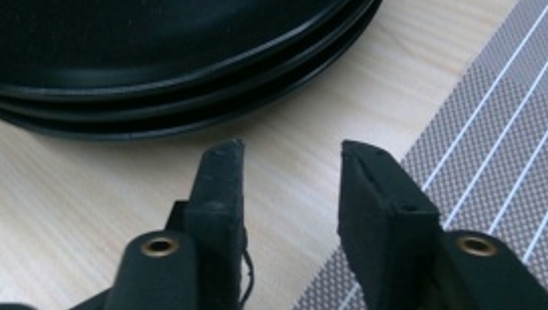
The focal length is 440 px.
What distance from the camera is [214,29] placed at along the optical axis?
0.18 metres

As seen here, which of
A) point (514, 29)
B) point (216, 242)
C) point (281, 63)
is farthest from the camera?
point (514, 29)

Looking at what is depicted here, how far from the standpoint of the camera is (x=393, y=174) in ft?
0.28

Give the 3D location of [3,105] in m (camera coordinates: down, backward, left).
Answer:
(-0.017, -0.144, 0.092)

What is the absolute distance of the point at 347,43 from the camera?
0.17m

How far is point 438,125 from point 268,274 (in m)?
0.09

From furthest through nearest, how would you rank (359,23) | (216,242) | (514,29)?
(514,29) → (359,23) → (216,242)

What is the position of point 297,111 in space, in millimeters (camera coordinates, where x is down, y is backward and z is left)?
(-18, -182, -9)

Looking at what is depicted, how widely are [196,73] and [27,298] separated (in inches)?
3.82

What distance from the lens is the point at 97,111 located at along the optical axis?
13.9 centimetres

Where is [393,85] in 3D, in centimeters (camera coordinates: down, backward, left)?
(-2.9, -18.6, -5.0)

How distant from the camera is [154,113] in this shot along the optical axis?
13.9cm

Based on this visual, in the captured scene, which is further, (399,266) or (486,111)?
(486,111)

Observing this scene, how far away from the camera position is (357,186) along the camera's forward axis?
3.44 inches

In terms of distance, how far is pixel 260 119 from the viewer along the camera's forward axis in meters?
0.18

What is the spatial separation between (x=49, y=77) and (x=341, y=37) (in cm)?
10.4

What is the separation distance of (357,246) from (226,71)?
0.07 metres

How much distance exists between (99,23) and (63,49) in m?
0.02

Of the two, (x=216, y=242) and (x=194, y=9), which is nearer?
(x=216, y=242)

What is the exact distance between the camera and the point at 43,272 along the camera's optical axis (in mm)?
151

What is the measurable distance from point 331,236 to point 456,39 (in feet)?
0.36

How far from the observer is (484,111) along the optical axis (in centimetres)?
17.6
